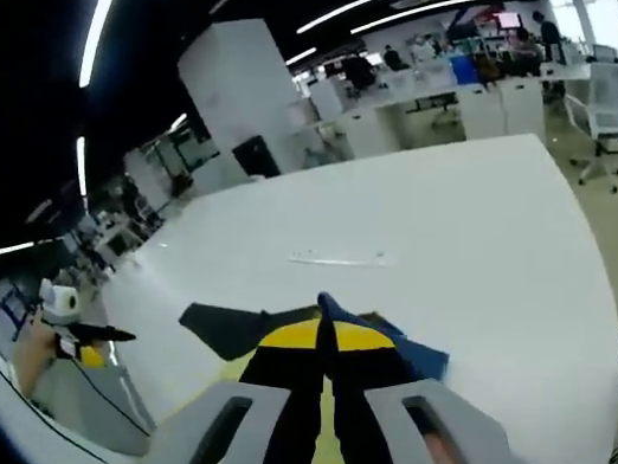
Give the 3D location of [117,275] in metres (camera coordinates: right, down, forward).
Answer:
(-1.411, 0.347, 1.436)

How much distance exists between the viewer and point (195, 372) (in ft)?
1.552

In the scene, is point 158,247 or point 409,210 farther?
point 158,247

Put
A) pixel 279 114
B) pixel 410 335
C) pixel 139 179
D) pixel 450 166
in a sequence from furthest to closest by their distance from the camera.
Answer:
pixel 139 179 > pixel 279 114 > pixel 450 166 > pixel 410 335

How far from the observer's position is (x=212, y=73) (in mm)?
2681

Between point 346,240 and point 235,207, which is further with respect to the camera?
point 235,207

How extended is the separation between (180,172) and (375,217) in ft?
20.212

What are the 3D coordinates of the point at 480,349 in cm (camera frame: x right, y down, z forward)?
(24.0, 17.7, 27.1)

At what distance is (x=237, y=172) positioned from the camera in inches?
90.78

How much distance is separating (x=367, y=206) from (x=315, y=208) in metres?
0.207

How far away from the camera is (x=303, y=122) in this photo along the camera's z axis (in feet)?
8.468

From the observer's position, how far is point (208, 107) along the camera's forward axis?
10.024ft

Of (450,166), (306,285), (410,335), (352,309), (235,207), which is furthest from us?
(235,207)

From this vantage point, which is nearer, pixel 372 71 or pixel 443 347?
pixel 443 347

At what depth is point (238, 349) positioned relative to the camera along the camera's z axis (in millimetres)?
486

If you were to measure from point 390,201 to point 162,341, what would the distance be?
799 mm

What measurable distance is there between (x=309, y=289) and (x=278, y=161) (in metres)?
2.794

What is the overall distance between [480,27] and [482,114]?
4333 millimetres

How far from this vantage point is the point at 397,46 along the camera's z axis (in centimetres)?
481.2

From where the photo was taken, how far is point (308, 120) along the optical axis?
256.2 cm

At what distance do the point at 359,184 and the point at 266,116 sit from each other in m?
2.613

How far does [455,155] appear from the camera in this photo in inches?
28.60

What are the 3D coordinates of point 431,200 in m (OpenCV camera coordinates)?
(0.323, -0.080, 0.604)
